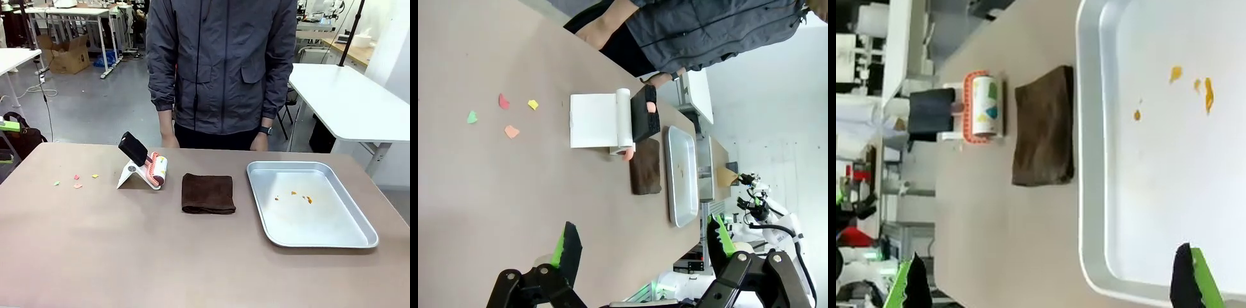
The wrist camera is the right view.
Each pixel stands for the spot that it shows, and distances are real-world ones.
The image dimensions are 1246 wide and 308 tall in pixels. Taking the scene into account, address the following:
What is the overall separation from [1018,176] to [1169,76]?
1.059 feet

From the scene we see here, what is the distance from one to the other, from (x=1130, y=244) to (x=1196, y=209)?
10.1cm

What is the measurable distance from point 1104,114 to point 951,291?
67.6 centimetres

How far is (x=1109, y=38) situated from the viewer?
1.748ft

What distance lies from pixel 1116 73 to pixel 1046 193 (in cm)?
21.6

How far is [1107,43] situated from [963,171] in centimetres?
54.6

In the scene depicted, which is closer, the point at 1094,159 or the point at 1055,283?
the point at 1094,159

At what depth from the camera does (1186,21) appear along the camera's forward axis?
418 millimetres

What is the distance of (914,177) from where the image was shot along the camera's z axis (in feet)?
9.455

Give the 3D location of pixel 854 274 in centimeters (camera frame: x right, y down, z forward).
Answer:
(-99.9, 67.5, 228.9)

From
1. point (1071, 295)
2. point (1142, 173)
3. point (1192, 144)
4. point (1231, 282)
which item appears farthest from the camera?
point (1071, 295)

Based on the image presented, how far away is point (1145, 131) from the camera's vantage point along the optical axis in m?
0.471

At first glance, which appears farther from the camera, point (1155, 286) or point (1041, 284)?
point (1041, 284)

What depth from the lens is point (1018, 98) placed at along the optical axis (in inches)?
28.76

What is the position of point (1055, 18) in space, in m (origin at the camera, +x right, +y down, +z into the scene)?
(0.025, -0.198, 0.653)

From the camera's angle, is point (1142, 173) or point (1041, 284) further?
point (1041, 284)

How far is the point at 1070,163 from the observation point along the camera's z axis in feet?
1.959

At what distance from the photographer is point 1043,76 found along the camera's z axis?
66.2 centimetres

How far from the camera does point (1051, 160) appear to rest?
61.4 centimetres

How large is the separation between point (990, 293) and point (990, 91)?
367 millimetres

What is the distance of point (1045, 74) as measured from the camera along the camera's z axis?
65.1 cm

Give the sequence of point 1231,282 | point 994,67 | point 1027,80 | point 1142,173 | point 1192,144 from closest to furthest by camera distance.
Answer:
point 1231,282, point 1192,144, point 1142,173, point 1027,80, point 994,67

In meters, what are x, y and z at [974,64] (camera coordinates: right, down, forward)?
(-0.143, -0.195, 0.972)
